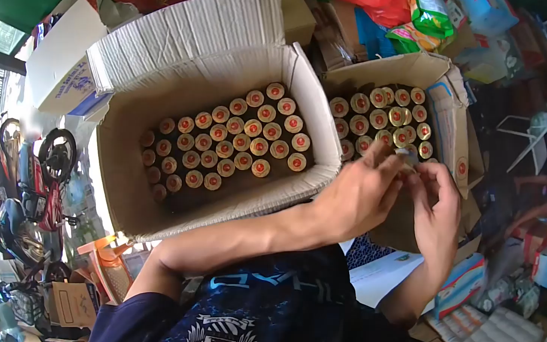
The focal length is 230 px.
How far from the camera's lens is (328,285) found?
0.28 metres

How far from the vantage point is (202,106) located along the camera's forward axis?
0.60 metres

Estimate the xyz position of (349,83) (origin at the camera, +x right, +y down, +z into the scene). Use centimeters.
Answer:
(18.4, -21.2, 51.2)

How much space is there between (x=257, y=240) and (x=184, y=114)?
472 millimetres

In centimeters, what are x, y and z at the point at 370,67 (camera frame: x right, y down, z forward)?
(19.9, -21.4, 41.1)

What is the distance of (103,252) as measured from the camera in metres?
1.08

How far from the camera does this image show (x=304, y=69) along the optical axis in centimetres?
40.9

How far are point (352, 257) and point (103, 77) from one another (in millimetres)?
1572

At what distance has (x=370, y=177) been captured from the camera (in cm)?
22.6

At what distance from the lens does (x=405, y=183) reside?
0.877 ft

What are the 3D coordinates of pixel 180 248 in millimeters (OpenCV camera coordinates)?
(-120, 98, 270)

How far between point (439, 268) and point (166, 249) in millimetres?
355

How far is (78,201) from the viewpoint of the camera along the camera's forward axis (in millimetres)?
1567

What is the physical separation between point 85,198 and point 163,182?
1712 mm

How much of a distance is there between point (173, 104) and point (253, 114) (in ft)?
0.72

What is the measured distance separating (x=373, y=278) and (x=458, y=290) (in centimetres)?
79.7

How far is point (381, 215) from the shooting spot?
0.802ft

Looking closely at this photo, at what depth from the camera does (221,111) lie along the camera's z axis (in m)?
0.61
